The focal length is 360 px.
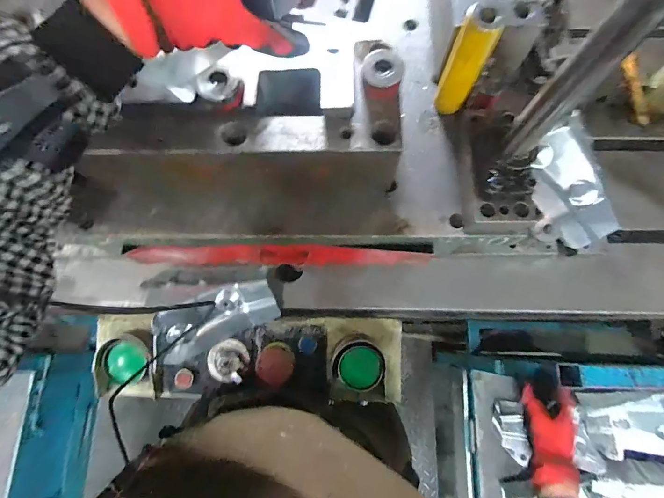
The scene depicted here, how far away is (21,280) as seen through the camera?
247mm

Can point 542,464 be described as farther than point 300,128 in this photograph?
Yes

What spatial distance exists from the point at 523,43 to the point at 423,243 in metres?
0.275

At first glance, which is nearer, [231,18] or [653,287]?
[231,18]

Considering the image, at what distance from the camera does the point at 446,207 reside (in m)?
0.464

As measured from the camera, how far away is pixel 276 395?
21.46 inches

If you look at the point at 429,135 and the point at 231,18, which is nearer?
the point at 231,18

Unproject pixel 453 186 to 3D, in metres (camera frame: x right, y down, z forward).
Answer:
(0.160, -0.082, 0.469)

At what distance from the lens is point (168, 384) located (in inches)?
23.06

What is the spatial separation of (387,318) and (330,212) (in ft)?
0.725

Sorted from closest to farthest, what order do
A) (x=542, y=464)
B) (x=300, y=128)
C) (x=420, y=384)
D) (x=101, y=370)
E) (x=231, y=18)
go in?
(x=231, y=18), (x=300, y=128), (x=542, y=464), (x=101, y=370), (x=420, y=384)

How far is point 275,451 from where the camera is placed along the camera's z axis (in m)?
0.312

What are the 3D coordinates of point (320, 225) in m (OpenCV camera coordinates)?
(-0.015, -0.031, 0.462)

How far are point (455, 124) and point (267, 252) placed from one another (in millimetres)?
316

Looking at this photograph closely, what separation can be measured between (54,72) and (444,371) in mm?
1272

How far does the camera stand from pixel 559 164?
1.765 feet

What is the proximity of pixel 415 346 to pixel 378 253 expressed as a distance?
782 mm

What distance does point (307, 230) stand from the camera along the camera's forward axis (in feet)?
1.510

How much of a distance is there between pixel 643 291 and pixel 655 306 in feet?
0.116

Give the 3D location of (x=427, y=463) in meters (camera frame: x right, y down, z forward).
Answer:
(0.313, 0.704, 1.171)

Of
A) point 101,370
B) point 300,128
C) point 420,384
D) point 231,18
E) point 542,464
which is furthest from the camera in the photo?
point 420,384

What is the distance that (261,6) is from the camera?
0.257m

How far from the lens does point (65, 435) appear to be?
33.74 inches
